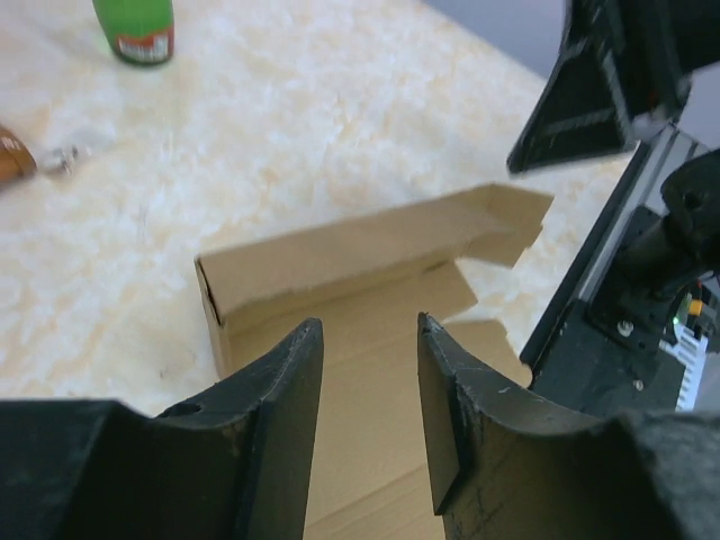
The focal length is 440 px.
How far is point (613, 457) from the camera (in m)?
0.034
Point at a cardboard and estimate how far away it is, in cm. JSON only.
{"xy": [351, 253], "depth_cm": 26.9}
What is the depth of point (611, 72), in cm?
23.0
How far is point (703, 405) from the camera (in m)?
0.383
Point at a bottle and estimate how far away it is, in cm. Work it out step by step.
Location: (138, 27)
Opposite edges: (104, 32), (173, 32)
Size in the image = 173 − 104 = 69 px
Physical size ≈ 6.2 cm
Depth = focal length × physical size / size in the image = 440 × 6.2 / 69 = 39.5 cm
